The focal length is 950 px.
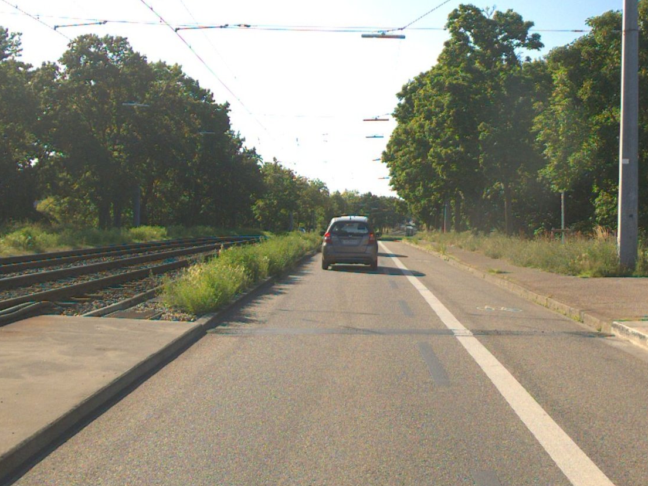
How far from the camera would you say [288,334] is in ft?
39.8

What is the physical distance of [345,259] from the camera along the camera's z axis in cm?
2725

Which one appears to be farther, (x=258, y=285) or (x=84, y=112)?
(x=84, y=112)

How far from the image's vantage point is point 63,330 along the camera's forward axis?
10940 mm

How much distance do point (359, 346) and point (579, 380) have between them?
3.02 meters

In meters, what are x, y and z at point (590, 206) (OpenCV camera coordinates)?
(14.40, -1.88, 50.45)

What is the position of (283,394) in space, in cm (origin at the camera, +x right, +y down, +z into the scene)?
(-34, 122, 808)

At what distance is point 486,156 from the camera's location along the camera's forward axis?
39.7 m

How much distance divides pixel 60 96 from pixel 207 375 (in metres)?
60.5

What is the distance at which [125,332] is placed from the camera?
1111 cm

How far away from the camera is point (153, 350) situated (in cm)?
989

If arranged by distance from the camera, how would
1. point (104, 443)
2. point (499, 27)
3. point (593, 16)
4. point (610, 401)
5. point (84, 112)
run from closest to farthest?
point (104, 443), point (610, 401), point (593, 16), point (499, 27), point (84, 112)

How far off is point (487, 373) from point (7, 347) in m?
4.70

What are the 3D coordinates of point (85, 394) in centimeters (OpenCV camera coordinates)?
(-182, 111, 742)

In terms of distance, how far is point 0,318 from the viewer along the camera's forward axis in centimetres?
1107

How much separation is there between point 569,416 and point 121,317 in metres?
7.17

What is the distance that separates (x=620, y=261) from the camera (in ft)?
76.8

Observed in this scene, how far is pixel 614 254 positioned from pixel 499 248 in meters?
13.3

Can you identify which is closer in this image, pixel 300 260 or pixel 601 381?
pixel 601 381

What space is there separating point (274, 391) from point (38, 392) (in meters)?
1.95

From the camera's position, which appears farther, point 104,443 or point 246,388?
point 246,388

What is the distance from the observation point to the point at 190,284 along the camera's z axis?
13953 millimetres

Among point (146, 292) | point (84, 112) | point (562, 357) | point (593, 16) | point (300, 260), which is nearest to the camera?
point (562, 357)
